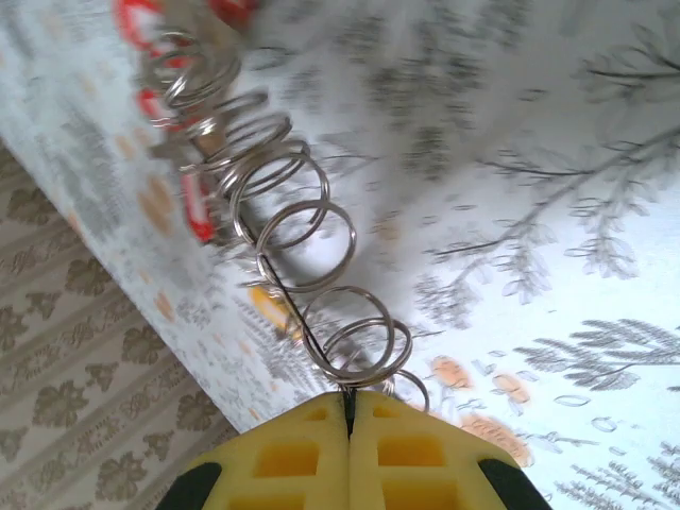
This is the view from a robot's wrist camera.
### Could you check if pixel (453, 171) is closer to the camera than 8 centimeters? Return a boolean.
False

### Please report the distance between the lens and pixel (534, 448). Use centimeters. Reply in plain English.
About 16.4 centimeters from the camera.

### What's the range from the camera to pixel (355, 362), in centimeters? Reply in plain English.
Close to 22.6 centimeters.

